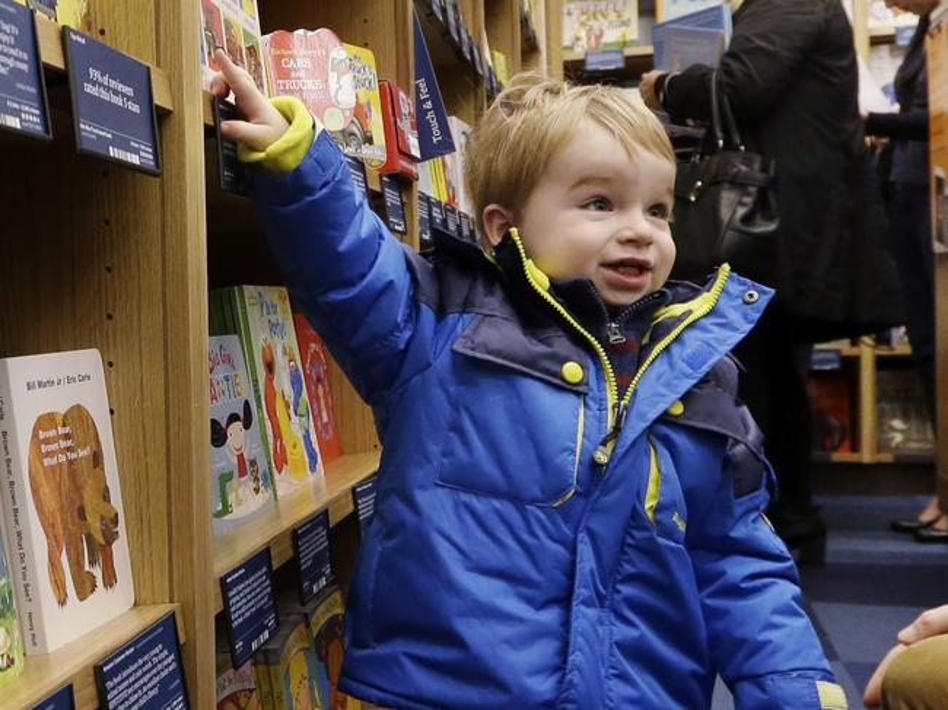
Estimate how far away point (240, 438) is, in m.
1.314
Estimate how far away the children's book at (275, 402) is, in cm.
148.5
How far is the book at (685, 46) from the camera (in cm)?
296.3
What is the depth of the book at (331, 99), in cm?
138.9
